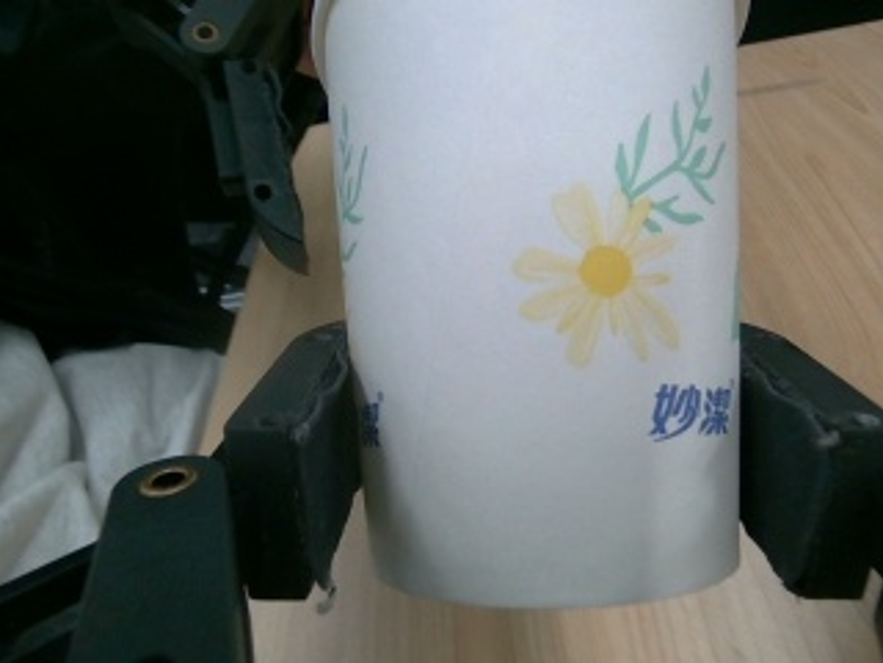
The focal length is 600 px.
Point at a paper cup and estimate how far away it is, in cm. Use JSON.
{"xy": [536, 117], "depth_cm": 7.0}
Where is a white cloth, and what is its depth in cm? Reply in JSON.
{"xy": [28, 432], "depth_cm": 26.5}
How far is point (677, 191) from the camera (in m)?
0.073
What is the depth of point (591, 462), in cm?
7.3
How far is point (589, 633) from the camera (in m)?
0.199
